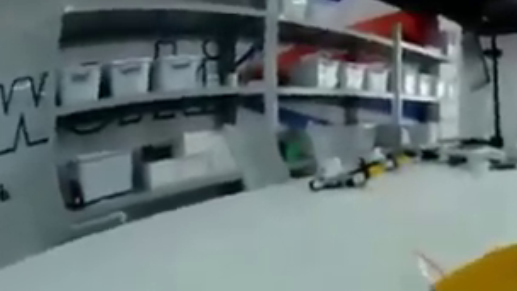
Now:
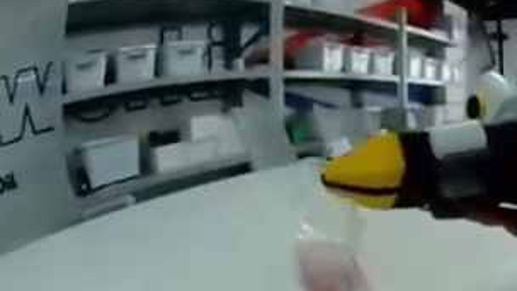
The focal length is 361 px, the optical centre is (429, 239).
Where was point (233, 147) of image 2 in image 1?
[226, 163]
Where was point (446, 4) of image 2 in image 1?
[441, 20]
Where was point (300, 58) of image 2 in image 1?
[294, 74]
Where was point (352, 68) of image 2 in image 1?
[347, 85]
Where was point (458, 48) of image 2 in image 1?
[452, 64]
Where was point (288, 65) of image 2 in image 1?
[282, 81]
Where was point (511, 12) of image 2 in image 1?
[505, 28]
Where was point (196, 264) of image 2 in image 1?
out of view
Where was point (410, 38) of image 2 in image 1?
[405, 54]
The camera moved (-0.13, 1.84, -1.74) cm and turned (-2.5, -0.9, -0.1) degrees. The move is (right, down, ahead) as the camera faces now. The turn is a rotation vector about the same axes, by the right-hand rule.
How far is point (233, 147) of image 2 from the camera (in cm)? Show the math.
In image 1: (226, 163)
Lens distortion: too large to triangulate
Depth: about 208.5 cm
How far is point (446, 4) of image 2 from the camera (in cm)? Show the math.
In image 1: (441, 20)
Lens distortion: too large to triangulate
Depth: about 409.2 cm
